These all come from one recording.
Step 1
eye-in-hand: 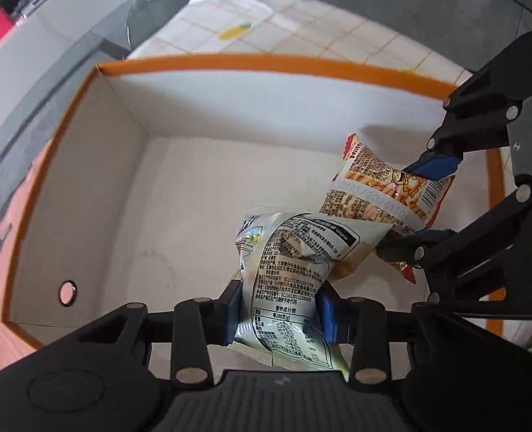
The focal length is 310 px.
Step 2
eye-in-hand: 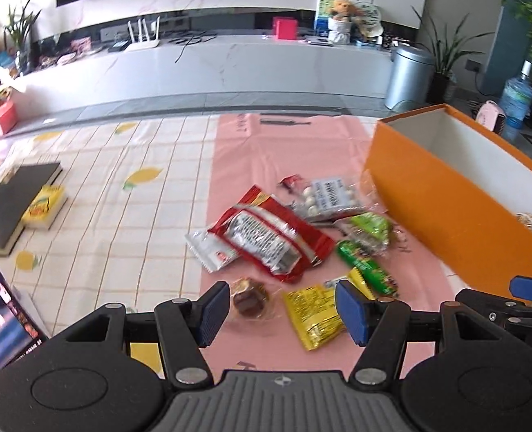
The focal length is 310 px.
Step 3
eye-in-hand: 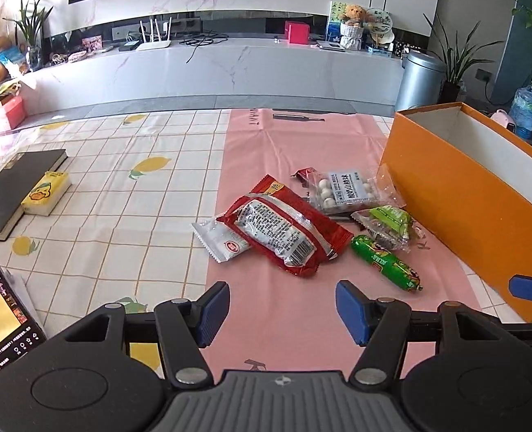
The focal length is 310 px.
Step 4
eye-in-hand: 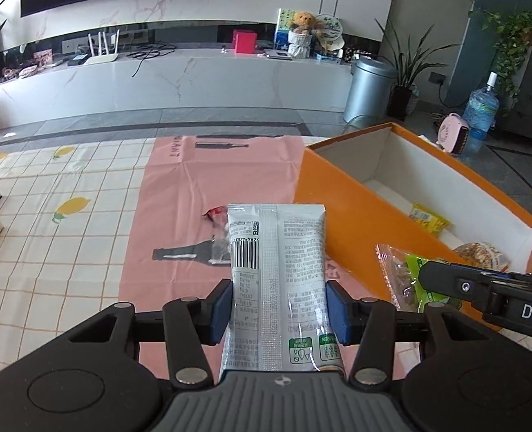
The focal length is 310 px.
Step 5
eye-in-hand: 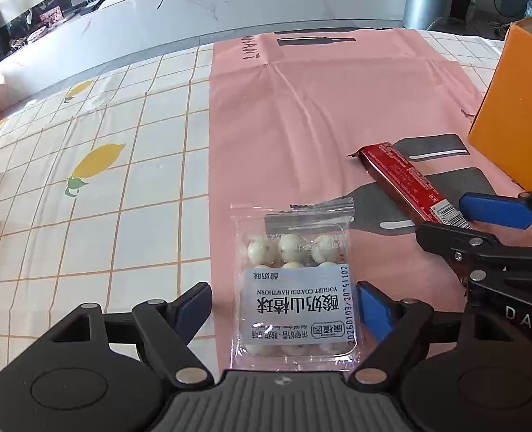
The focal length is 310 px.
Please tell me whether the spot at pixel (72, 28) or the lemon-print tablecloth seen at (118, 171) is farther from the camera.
spot at pixel (72, 28)
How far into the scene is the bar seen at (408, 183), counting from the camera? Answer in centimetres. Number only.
18
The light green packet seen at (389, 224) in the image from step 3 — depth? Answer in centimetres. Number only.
30
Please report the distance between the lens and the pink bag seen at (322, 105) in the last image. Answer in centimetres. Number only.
25
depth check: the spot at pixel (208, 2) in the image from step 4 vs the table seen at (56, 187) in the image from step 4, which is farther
spot at pixel (208, 2) in the image from step 4
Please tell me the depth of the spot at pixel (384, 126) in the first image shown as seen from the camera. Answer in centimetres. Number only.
20
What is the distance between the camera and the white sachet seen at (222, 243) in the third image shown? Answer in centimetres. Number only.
31
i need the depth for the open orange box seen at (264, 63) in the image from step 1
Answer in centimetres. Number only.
17
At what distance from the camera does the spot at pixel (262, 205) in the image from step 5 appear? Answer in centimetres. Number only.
20
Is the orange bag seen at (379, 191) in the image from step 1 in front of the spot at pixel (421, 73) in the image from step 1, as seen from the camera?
Yes.
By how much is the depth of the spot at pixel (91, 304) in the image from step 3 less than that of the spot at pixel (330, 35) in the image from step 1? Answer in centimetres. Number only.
4
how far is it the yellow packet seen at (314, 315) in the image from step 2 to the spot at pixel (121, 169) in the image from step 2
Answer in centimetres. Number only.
37
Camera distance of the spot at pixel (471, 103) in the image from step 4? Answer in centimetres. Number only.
190
